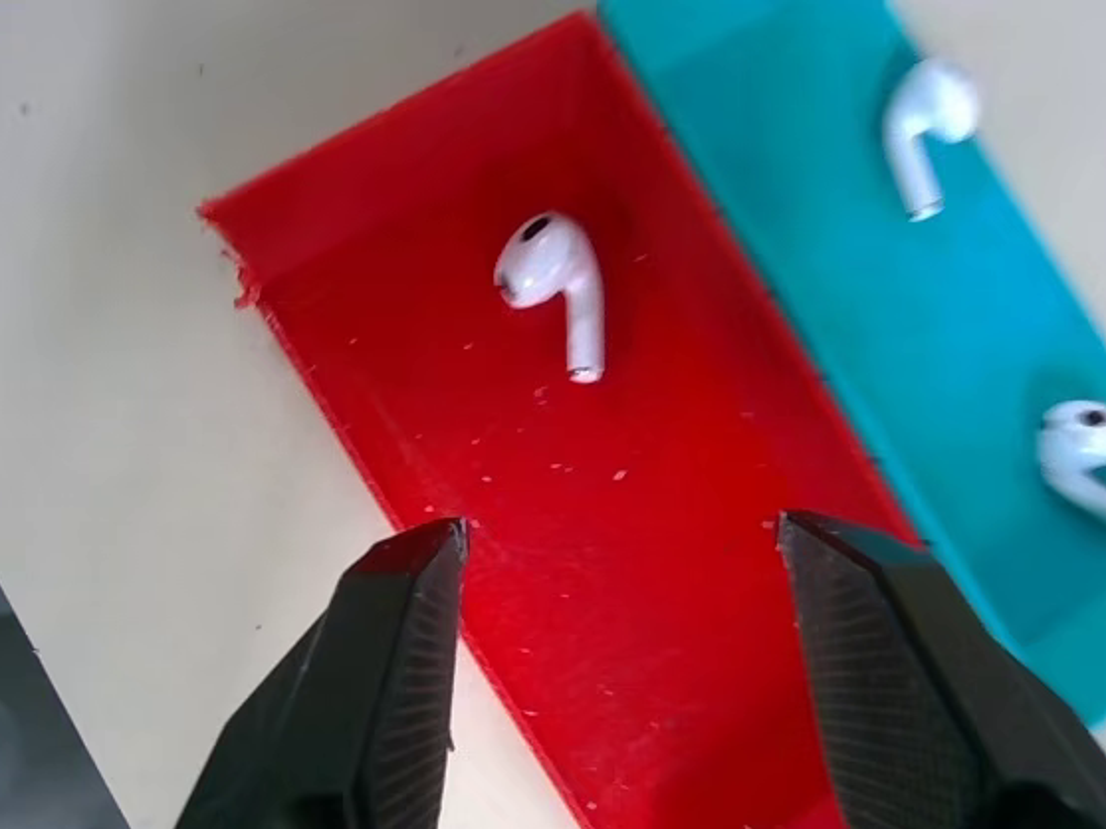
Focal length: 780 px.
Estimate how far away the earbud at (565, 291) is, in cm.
15.6
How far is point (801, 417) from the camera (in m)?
0.162
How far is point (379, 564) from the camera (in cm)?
8.2
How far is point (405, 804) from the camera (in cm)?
6.8
